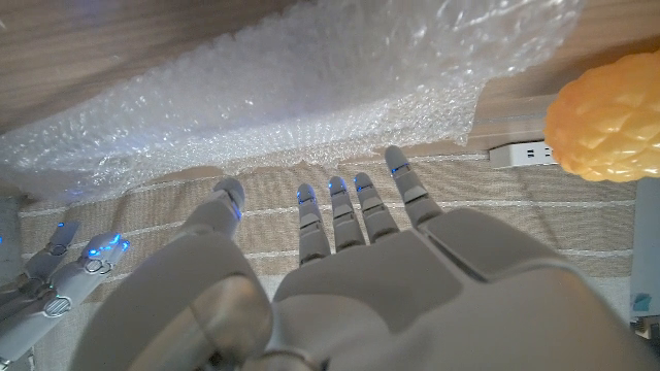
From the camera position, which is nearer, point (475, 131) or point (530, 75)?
point (530, 75)

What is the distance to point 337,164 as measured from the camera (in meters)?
0.602

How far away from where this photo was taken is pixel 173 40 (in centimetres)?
11.0

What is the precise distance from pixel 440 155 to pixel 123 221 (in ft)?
2.898

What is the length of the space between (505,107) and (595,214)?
1.804 ft

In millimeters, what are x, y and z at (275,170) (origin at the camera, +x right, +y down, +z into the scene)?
(-133, -52, 617)

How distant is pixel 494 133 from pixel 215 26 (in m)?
0.452

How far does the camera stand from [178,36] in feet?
0.353

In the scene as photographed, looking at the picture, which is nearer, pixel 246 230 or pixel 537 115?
pixel 537 115

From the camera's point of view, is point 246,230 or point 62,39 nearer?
point 62,39

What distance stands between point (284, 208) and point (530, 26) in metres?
0.559

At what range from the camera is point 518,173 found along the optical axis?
56.6cm

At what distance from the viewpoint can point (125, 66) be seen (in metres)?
0.127

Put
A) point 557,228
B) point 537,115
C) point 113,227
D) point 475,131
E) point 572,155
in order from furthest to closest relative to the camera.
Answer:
point 113,227 → point 557,228 → point 475,131 → point 537,115 → point 572,155

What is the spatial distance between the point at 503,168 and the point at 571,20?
1.790 ft

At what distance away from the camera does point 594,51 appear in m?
0.156

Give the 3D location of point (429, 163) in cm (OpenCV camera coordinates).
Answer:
(26.6, -6.6, 58.5)

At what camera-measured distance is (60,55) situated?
0.113 meters

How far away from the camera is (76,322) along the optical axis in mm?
665

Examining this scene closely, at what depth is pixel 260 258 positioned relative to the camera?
630 mm

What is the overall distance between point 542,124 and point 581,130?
24.2cm

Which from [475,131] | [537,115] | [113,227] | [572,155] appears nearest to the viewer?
[572,155]

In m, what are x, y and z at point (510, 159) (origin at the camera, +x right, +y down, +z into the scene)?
(0.405, -0.065, 0.499)
